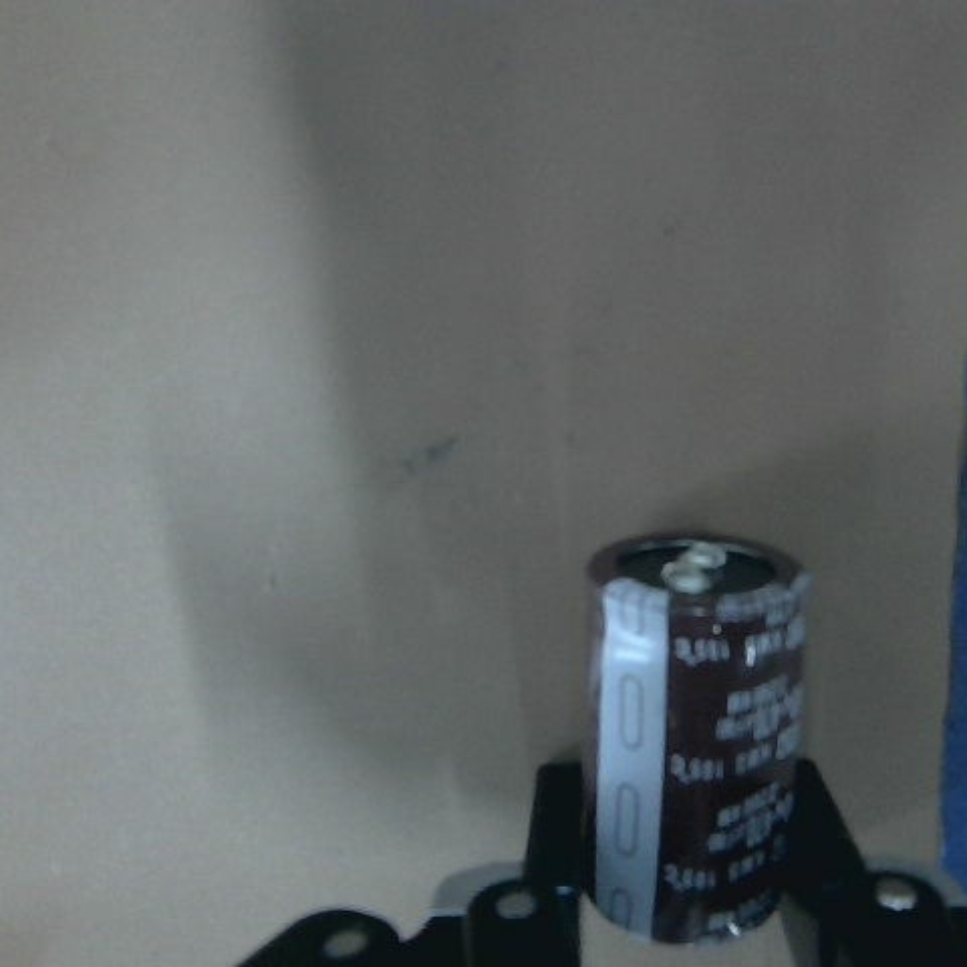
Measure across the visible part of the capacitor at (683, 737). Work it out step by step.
True size ≈ 3.0 cm
Edges: (591, 736), (801, 740)
Size in the image = √((801 - 591)² + (740 - 736)²) = 210 px
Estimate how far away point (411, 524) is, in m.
0.139
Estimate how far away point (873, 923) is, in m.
0.108
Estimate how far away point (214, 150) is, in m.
0.124
